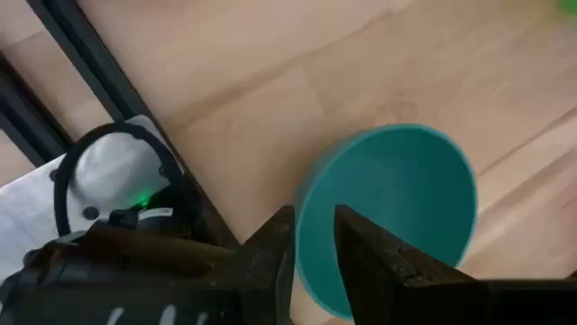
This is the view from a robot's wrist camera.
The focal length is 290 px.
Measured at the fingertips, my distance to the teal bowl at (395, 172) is 17.3 centimeters.
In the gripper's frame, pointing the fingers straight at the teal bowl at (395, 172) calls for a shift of 8.3 centimeters to the right and 4.0 centimeters down.
